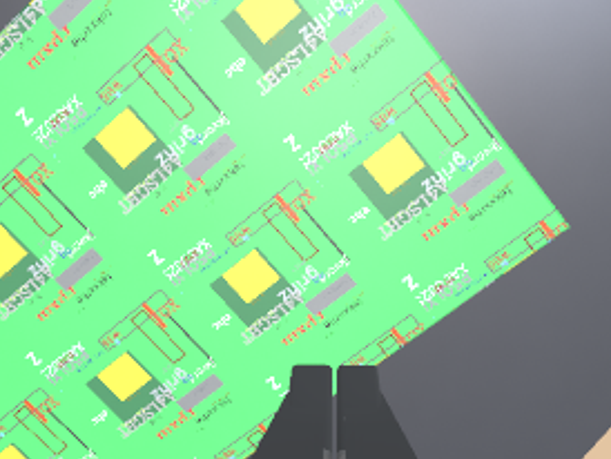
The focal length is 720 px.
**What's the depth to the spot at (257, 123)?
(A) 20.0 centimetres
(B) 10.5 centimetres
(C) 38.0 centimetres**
(A) 20.0 centimetres

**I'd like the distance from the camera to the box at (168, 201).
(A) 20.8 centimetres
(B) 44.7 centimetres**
(A) 20.8 centimetres

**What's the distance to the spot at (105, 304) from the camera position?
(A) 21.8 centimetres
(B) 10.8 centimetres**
(A) 21.8 centimetres

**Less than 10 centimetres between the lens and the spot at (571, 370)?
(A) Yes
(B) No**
(B) No

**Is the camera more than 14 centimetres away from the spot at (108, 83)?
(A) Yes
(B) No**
(A) Yes

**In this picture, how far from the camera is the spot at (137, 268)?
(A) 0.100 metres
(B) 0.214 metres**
(B) 0.214 metres

